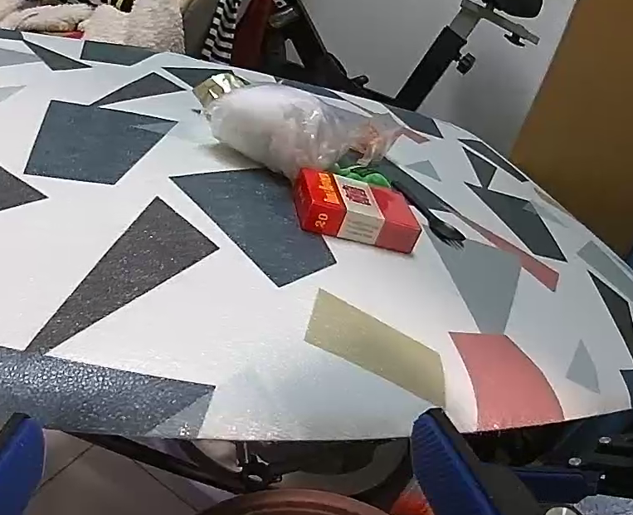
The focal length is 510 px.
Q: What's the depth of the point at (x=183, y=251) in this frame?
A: 11.2 inches
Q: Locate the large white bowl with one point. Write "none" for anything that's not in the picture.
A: none
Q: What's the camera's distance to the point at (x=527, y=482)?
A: 8.8 inches
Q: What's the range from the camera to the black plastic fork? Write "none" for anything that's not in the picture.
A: 18.2 inches
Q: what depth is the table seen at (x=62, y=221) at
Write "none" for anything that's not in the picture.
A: 10.5 inches
